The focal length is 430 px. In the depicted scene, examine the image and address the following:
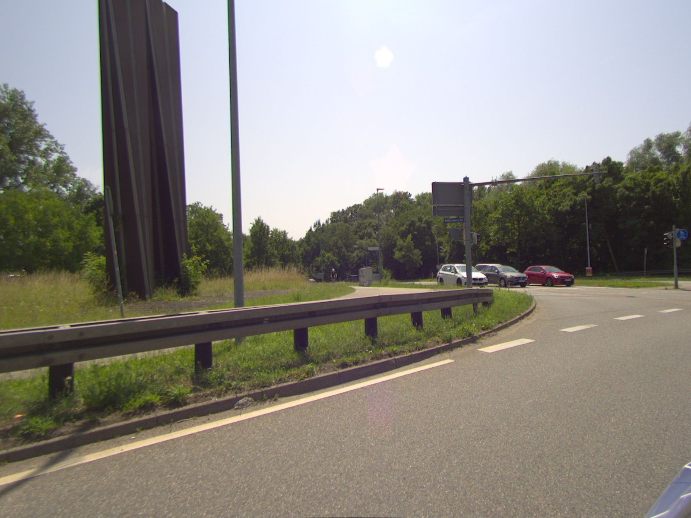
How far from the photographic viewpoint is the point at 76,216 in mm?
60470

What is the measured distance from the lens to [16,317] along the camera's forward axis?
942 centimetres

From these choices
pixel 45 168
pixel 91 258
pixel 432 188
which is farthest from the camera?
pixel 45 168

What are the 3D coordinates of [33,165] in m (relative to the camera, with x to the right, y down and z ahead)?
(-45.20, -12.98, 62.91)

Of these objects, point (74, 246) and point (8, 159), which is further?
point (8, 159)

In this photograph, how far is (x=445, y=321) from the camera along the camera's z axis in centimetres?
795

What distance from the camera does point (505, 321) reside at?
866 cm

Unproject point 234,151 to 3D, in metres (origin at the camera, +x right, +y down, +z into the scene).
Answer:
(-1.67, -1.57, 6.50)

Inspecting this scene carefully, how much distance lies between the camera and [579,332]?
8214 mm

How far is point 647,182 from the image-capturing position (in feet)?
146

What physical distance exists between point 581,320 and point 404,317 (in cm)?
441

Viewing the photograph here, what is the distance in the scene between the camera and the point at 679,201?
42.2 meters

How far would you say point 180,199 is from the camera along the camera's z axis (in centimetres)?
1791

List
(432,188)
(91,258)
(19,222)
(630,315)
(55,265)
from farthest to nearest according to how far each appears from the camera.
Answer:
(55,265), (19,222), (432,188), (91,258), (630,315)

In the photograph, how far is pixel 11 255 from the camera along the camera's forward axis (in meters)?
42.4

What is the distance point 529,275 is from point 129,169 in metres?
27.0

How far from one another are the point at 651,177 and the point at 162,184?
1850 inches

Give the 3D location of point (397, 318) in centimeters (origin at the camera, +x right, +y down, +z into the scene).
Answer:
(102, 110, 826)

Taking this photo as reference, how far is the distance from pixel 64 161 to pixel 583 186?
6959cm

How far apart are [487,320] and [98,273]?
14.5m

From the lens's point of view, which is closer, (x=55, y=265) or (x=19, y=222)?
(x=19, y=222)

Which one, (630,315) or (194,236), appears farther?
(194,236)

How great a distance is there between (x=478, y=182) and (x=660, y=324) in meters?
12.9
